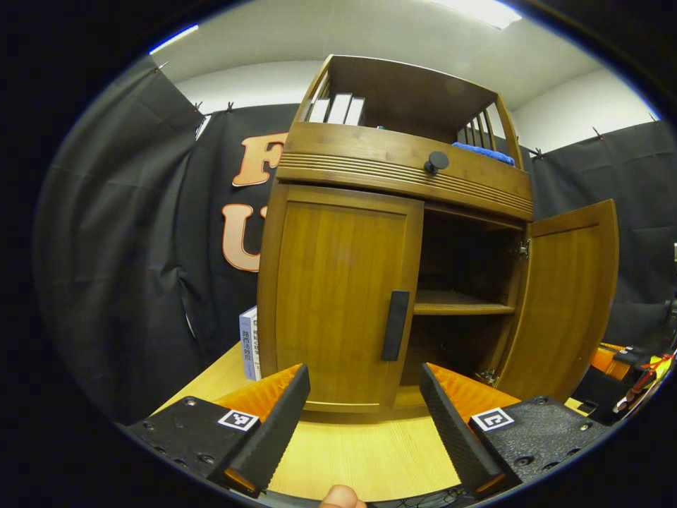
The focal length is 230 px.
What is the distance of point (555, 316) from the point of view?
0.253 m

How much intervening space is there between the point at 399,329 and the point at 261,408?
0.287 meters

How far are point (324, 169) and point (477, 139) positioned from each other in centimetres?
63.5

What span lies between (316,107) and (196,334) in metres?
1.115

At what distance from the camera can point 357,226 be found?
0.365 meters

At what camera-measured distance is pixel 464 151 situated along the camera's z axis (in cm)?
35.9

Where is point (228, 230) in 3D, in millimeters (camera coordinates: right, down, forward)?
(-474, -114, 879)

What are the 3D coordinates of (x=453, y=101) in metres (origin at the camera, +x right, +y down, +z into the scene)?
(0.372, -0.615, 0.538)

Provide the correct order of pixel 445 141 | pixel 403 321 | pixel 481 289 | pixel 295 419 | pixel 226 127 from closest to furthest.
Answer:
1. pixel 295 419
2. pixel 403 321
3. pixel 481 289
4. pixel 445 141
5. pixel 226 127

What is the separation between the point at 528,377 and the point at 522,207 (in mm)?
420

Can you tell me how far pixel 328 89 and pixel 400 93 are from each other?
24.8 centimetres

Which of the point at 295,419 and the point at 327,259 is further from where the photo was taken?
the point at 327,259

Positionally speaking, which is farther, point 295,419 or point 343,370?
point 343,370

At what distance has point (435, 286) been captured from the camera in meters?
0.704

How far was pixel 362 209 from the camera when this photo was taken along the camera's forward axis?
365mm

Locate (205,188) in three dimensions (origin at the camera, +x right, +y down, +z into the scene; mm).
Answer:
(-618, -339, 868)

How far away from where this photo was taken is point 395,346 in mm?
330

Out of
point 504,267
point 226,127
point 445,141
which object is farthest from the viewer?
point 226,127

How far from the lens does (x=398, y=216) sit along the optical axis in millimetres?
366

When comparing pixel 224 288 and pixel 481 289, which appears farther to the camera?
pixel 224 288

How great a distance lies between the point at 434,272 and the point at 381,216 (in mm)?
459

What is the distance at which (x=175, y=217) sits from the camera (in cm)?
78.9

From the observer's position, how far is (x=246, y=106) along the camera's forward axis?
0.889 meters
